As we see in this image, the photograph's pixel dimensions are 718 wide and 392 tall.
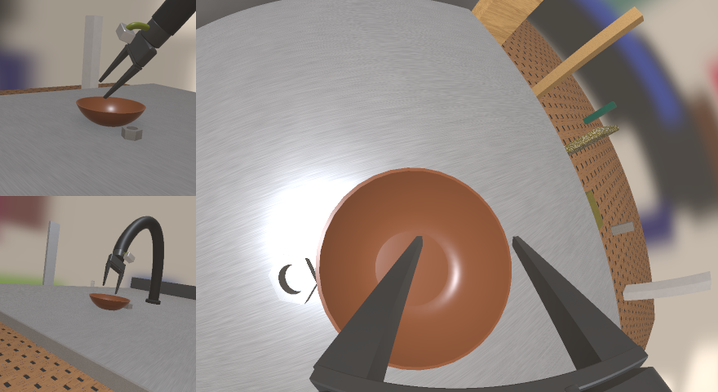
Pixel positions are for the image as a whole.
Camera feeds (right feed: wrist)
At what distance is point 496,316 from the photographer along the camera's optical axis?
0.566 feet

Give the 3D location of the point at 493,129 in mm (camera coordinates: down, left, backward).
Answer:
(-101, -55, -308)

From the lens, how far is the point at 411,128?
24.1 centimetres

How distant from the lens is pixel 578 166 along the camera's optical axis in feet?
7.170

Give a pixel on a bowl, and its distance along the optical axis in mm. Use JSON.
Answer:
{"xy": [446, 270], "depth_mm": 206}

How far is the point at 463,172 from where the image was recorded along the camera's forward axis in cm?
25.7

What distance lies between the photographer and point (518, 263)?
0.841 ft

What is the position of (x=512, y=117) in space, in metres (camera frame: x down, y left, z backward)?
(-0.138, -0.098, -0.344)

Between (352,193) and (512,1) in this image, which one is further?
(512,1)

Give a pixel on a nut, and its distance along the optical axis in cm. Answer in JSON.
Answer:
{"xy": [282, 283], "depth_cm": 12.2}

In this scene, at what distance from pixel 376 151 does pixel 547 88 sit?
140.2 cm

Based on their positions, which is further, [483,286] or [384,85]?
[384,85]

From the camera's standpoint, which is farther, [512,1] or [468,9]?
[512,1]

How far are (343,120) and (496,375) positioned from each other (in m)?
0.353

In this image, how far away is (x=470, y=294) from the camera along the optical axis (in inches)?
7.77

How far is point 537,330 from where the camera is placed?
0.789ft

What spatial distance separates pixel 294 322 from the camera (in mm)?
125

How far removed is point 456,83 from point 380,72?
0.122 meters

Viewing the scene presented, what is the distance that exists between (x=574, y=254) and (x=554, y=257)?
6.4 centimetres
